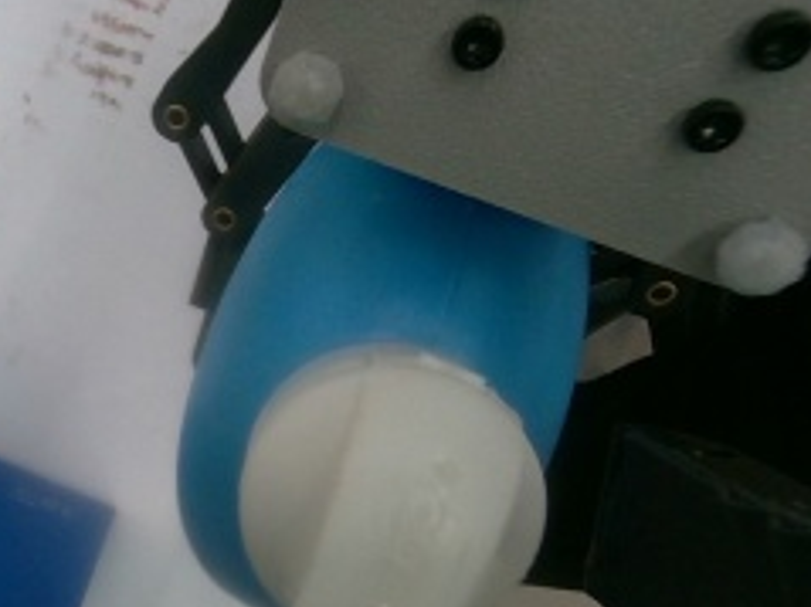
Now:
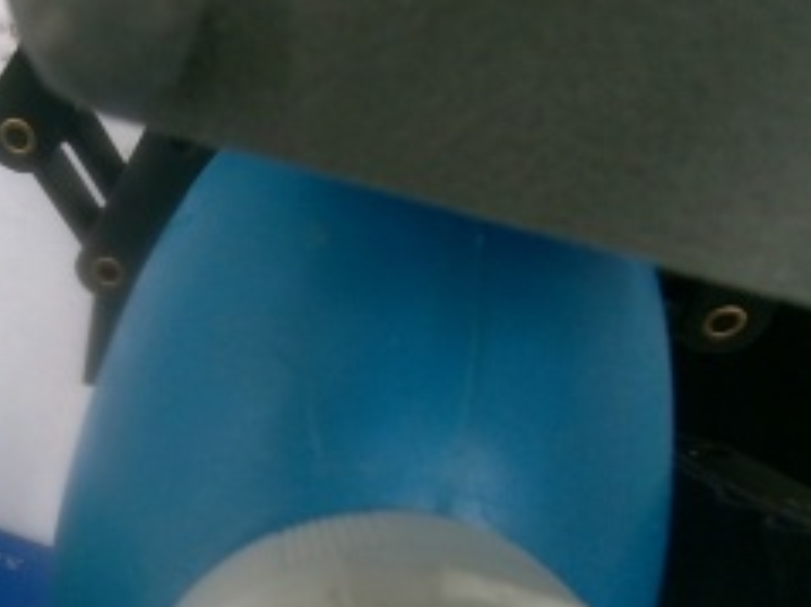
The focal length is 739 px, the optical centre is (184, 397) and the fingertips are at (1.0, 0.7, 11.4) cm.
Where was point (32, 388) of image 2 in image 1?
[95, 350]
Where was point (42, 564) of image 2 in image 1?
[93, 513]
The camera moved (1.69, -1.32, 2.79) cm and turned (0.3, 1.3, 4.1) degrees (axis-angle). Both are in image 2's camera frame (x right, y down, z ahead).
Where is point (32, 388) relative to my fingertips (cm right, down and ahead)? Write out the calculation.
Match in image 1: (95, 350)
Lens distortion: small
Corrected for the turn = (95, 350) rotated by (-0.3, -1.3, -4.1) degrees = (75, 361)
Parallax in x = 75 - 32 = 43 px
Pixels from centre = 75 - 184 = -109 px
Depth = (focal length * move right - pixels from centre * move ahead) / parallax = (739 * 1.69 - (-109) * 2.79) / 43 = (1248.91 - (-304.11)) / 43 = 1553.02 / 43 = 36.1 cm
Right of the camera = (x - centre x) * depth / focal length = (32 - 184) * 36.1 / 739 = -7.4 cm
Down from the camera = (y - centre y) * depth / focal length = (388 - 397) * 36.1 / 739 = -0.4 cm
From the fingertips = (right, down, depth) - fingertips = (-7.4, -0.4, 36.1) - (1.0, 0.7, 11.4) = (-8.4, -1.1, 24.7) cm
Between the fingers? no
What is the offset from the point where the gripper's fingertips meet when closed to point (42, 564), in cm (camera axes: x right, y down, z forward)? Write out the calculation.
Match in image 1: (93, 513)
Lens distortion: small
Corrected for the turn = (93, 513) rotated by (-0.3, -1.3, -4.1) degrees = (85, 524)
Parallax in x = 85 - 42 = 43 px
Pixels from centre = 85 - 184 = -99 px
Depth = (focal length * move right - pixels from centre * move ahead) / parallax = (739 * 1.69 - (-99) * 2.79) / 43 = (1248.91 - (-276.21)) / 43 = 1525.12 / 43 = 35.5 cm
Right of the camera = (x - centre x) * depth / focal length = (42 - 184) * 35.5 / 739 = -6.8 cm
Down from the camera = (y - centre y) * depth / focal length = (564 - 397) * 35.5 / 739 = 8.0 cm
From the fingertips = (right, down, depth) - fingertips = (-6.8, 8.0, 35.5) - (1.0, 0.7, 11.4) = (-7.8, 7.3, 24.1) cm
Between the fingers? no
